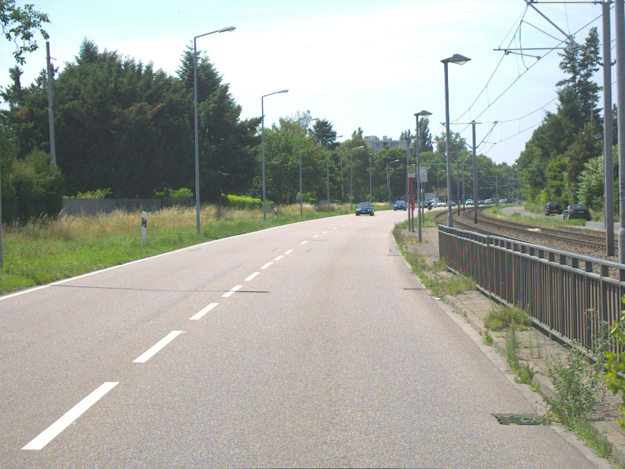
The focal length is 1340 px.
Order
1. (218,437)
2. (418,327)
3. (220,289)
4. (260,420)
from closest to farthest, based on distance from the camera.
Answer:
(218,437) < (260,420) < (418,327) < (220,289)

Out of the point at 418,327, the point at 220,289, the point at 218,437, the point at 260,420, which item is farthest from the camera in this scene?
the point at 220,289

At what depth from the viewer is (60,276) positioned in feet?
83.3

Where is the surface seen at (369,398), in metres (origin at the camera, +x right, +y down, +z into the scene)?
(0.44, 1.25, 10.32)

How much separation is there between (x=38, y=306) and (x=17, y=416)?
9.58 metres

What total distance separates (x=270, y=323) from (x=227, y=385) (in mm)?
5092

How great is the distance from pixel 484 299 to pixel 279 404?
9.30m

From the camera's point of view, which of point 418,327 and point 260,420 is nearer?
point 260,420

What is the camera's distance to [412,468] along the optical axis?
767 cm

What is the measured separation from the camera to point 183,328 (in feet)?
50.5

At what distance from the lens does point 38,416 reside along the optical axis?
369 inches

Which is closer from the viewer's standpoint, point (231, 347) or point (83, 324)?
point (231, 347)

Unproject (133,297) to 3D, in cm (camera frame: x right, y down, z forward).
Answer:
(-270, 94, 2013)

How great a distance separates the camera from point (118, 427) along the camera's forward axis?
29.0ft

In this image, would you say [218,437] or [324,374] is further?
[324,374]

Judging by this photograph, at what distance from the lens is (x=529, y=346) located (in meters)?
12.7

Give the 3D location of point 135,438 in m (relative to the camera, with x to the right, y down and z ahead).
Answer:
(-1.12, 1.28, 8.45)

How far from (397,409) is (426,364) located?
2.60 meters

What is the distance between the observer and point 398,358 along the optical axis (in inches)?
502

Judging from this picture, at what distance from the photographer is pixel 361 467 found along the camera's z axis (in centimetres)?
773

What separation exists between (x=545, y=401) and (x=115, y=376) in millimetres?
3685

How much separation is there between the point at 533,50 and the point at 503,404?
1129 inches

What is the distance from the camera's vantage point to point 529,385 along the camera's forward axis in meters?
11.0
